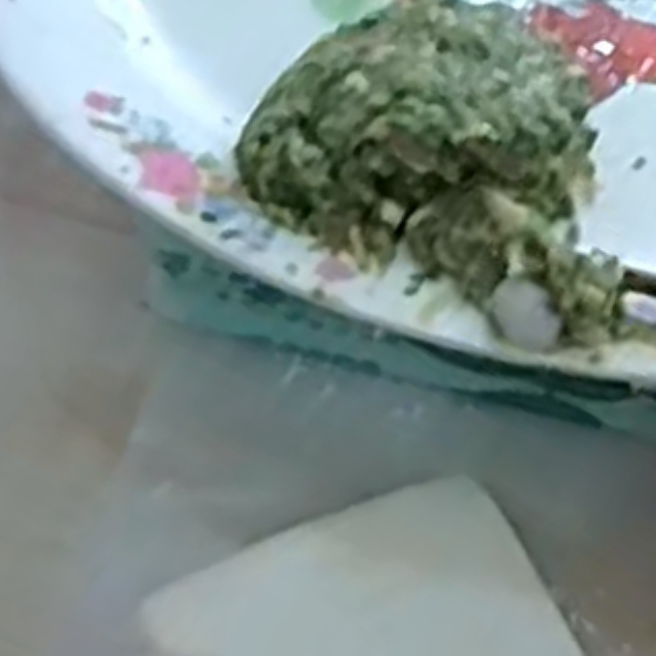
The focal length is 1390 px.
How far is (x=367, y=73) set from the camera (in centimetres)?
34.3

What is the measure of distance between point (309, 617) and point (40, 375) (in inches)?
4.89

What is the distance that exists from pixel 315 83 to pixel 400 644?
0.500 feet

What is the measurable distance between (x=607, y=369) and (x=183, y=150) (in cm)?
12.2

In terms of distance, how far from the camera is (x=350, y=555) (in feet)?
1.28

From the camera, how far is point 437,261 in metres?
0.34

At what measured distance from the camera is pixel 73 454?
435 mm

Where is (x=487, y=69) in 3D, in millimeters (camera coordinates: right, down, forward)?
(40, -65, 343)

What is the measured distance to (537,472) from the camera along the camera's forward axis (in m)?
0.42

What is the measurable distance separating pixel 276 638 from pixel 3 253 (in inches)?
6.58

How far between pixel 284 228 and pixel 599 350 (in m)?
0.08

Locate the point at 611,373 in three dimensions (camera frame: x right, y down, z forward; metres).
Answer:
(0.066, 0.011, 0.320)

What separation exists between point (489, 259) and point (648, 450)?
122 mm

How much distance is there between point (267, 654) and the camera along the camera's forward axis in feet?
1.26

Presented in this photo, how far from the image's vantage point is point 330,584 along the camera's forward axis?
1.271 feet

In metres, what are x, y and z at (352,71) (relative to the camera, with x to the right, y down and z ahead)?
(0.006, -0.064, 0.345)

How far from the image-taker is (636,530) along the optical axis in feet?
1.36

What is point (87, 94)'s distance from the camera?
0.36 meters
